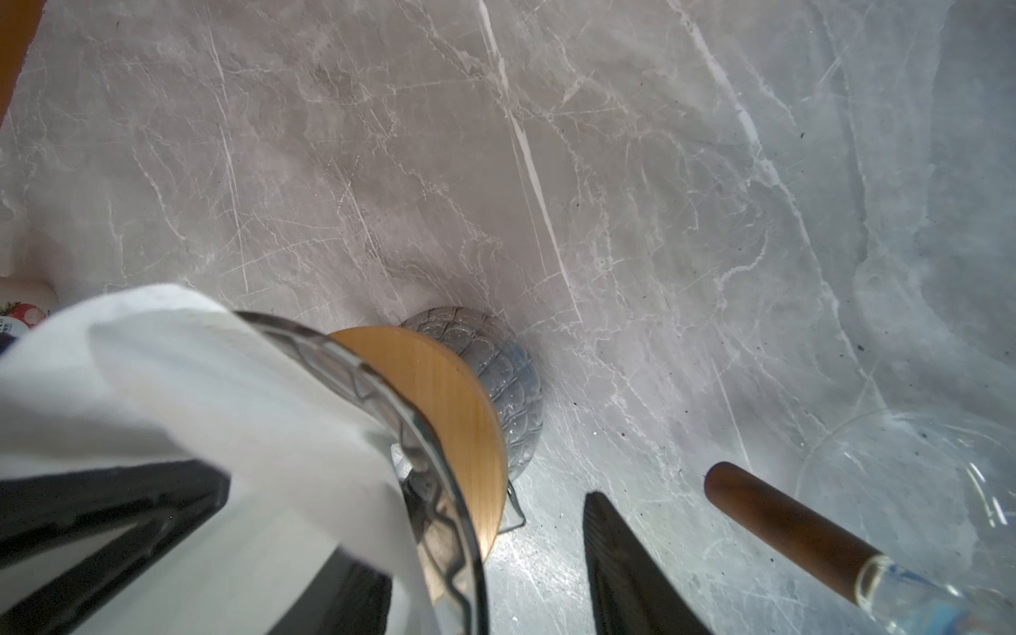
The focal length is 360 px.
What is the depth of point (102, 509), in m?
0.073
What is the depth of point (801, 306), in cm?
20.5
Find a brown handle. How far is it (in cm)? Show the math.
Position in the image: (802, 534)
Edge pixels: (774, 548), (802, 504)
Apparent span = sqrt((802 - 774)^2 + (548 - 504)^2) = 52 px
Real span ≈ 2.0 cm
Distance from the camera = focal length * real span / apparent span = 360 * 2.0 / 52 = 13.8 cm
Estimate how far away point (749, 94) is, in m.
0.212
